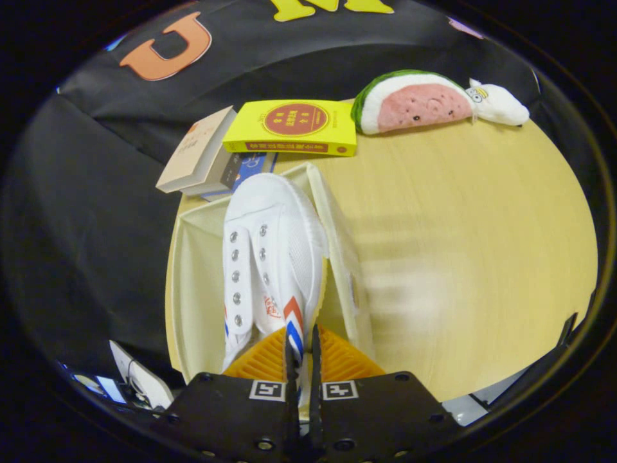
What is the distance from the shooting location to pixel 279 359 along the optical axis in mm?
88

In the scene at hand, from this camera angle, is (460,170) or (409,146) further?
(409,146)

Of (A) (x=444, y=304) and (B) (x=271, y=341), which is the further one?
(A) (x=444, y=304)

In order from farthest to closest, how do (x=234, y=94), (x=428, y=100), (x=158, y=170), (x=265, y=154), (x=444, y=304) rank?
(x=158, y=170) > (x=234, y=94) > (x=265, y=154) > (x=428, y=100) > (x=444, y=304)

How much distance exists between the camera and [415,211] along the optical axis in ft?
1.000

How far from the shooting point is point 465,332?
198 millimetres

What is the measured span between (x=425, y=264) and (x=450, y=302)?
0.078m

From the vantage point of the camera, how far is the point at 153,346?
60.7cm

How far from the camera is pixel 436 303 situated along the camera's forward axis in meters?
0.237

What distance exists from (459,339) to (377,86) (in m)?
0.515

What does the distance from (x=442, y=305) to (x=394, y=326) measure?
0.260ft

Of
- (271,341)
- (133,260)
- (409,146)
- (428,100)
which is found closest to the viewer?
(271,341)

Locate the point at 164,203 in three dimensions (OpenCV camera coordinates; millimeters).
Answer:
(-664, -152, 783)

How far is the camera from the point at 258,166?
0.417m

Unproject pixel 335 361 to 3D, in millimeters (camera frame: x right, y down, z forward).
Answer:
(14, 78, 88)

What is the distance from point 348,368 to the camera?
0.259 feet

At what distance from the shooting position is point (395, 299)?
0.262 m

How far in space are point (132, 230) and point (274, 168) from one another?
2.310 ft

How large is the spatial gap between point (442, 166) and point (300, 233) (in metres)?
0.355

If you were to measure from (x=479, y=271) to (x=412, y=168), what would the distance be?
242 millimetres

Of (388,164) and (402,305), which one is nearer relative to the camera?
(402,305)

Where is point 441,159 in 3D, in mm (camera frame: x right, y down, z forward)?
(262, -166, 324)

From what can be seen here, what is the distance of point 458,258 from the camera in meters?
0.249
